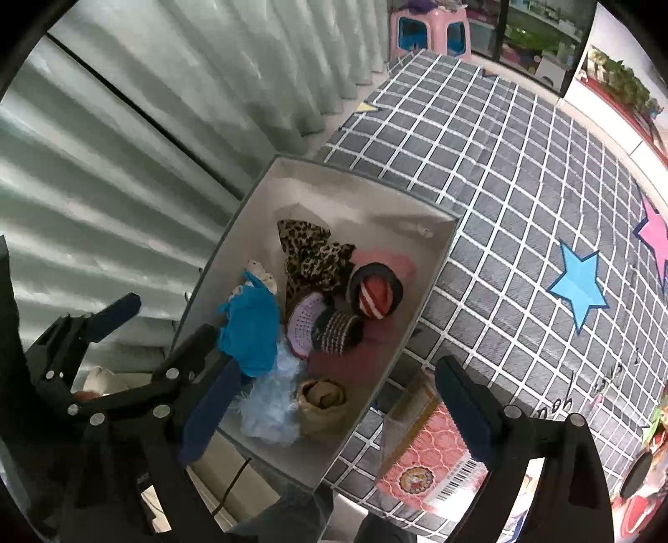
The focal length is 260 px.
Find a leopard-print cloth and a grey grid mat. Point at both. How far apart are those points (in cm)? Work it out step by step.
Leopard-print cloth: pixel (313, 255), depth ≈ 28.1 cm
Grey grid mat: pixel (521, 208), depth ≈ 27.4 cm
Gap in the image plane ≈ 28.7 cm
Depth gap = 28.1 - 27.4 = 0.7 cm
Total distance = sqrt(gap in the image plane^2 + depth gap^2) = sqrt(28.7^2 + 0.7^2) = 28.7 cm
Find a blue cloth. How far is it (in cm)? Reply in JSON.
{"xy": [250, 329], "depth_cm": 21.2}
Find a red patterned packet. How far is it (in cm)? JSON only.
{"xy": [425, 455], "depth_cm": 12.5}
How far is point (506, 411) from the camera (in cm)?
6.6
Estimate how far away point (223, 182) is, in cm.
78.3
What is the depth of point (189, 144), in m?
0.568
